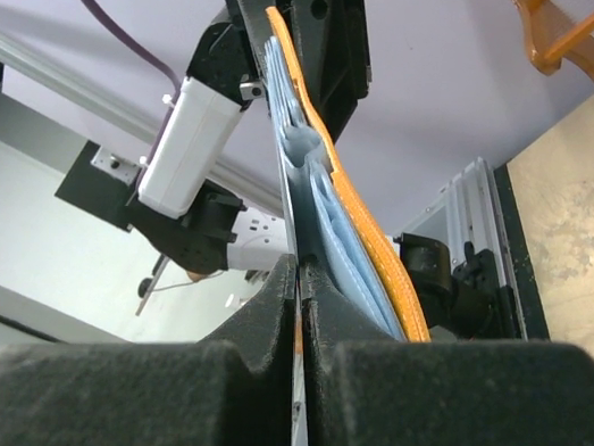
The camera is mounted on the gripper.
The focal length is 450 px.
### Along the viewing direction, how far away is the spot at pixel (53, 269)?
271.5 cm

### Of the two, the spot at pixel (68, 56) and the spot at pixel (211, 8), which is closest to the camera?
The spot at pixel (211, 8)

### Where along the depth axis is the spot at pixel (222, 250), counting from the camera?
51.2 cm

